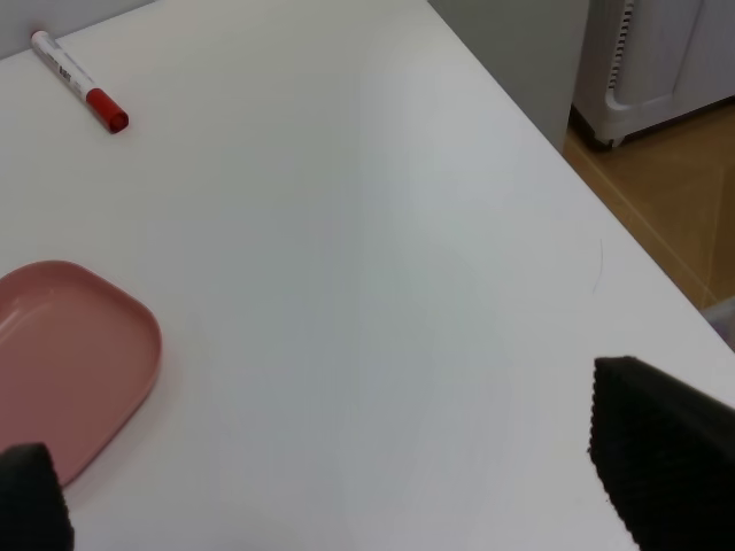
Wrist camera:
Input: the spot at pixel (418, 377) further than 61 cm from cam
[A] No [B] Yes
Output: A
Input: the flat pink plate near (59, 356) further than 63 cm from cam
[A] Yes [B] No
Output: B
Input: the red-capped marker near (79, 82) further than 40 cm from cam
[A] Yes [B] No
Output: A
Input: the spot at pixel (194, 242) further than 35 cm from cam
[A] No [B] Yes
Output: B
